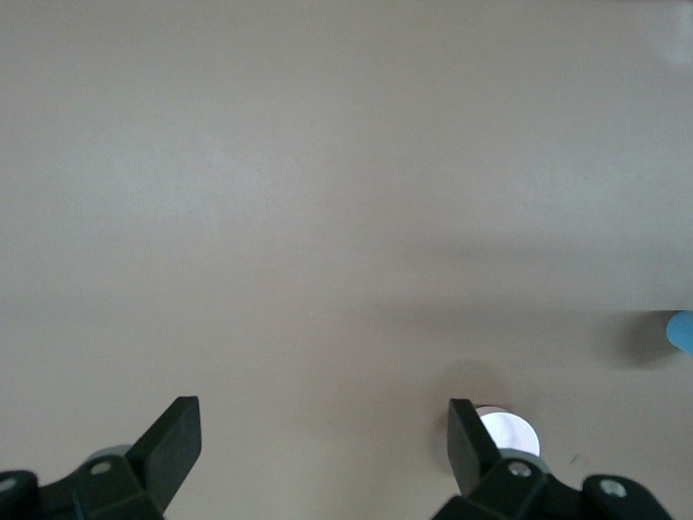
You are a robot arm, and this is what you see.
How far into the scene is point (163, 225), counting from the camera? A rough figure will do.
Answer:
587 mm.
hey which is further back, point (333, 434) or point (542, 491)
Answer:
Point (333, 434).
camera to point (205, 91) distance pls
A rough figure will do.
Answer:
568 mm.
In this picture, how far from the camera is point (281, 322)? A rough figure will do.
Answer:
602 mm.
